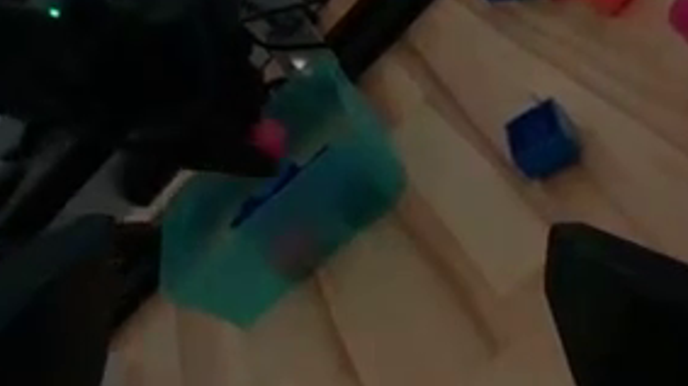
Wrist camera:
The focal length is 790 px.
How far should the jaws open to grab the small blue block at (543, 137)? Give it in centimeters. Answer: 3.6 centimeters
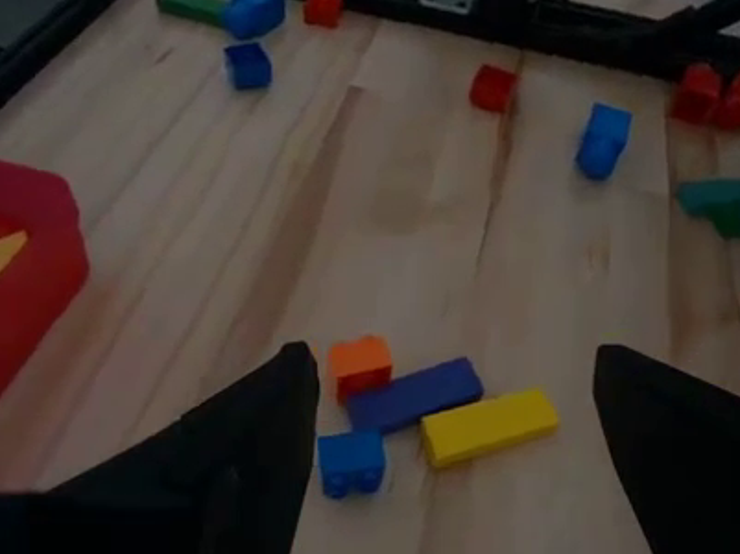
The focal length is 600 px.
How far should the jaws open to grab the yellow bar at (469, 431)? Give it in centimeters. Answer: 2.7 centimeters
